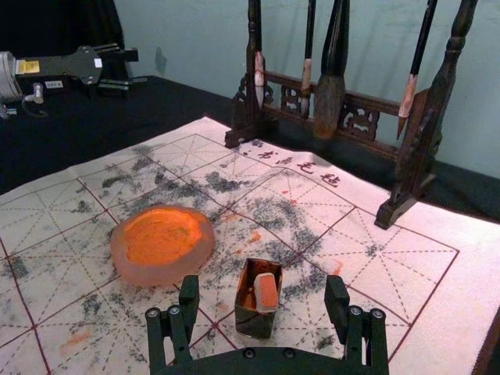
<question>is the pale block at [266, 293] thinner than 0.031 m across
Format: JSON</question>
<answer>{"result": true}</answer>
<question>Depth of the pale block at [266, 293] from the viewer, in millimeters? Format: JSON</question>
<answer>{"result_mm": 182}</answer>
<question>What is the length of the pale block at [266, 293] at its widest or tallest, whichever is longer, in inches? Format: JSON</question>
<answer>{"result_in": 1}</answer>
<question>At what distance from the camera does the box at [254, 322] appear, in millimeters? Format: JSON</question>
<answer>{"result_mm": 199}</answer>
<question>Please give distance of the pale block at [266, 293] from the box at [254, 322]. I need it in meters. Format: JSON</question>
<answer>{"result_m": 0.03}</answer>
